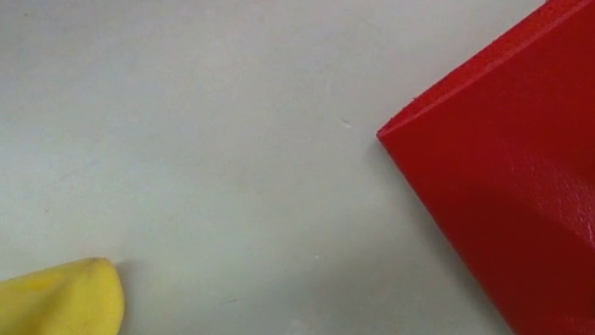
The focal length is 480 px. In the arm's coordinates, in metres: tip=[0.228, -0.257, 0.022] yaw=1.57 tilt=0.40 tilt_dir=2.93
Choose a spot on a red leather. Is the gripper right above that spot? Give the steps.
Red leather: at (568, 149)
Spot straight below the gripper: (356, 267)
Offset right in the image ≈ 0.038 m
Offset up in the image ≈ 0.026 m
Image right, in the arm's axes = (cos(yaw), sin(yaw)) = (cos(1.57), sin(1.57)) = (0.001, 1.000)
Image up, in the arm's axes = (-sin(yaw), cos(yaw)) = (-1.000, 0.001)
Move = offset right × image right + offset up × image up = 0.038 × (0.001, 1.000) + 0.026 × (-1.000, 0.001) = (-0.026, 0.038) m
Goal = tip + move = (0.228, -0.257) + (-0.026, 0.038) = (0.202, -0.219) m
Length of the move = √((-0.026)² + 0.038²) = 0.046 m
Lined up (within 0.02 m)? 0.046 ≥ 0.02, so no
